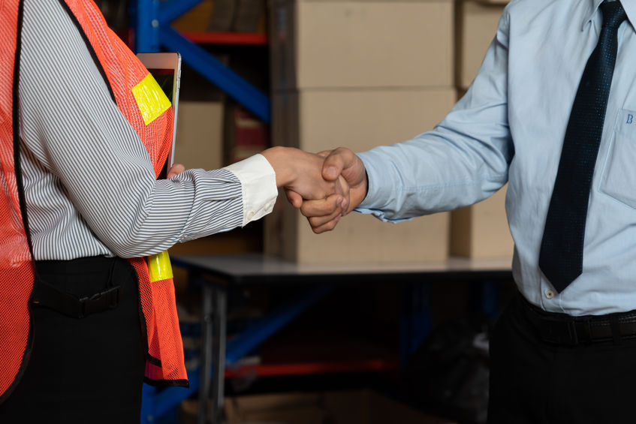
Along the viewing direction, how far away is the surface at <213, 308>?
3.131 meters from the camera.

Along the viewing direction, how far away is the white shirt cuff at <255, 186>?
1.707 meters from the camera.

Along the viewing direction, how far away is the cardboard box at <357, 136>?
3.071 meters from the camera.

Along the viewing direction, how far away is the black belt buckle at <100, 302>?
1.658 meters from the camera.

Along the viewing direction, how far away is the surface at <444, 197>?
2.047 meters from the camera.

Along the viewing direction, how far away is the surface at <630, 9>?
1.768 meters from the camera.

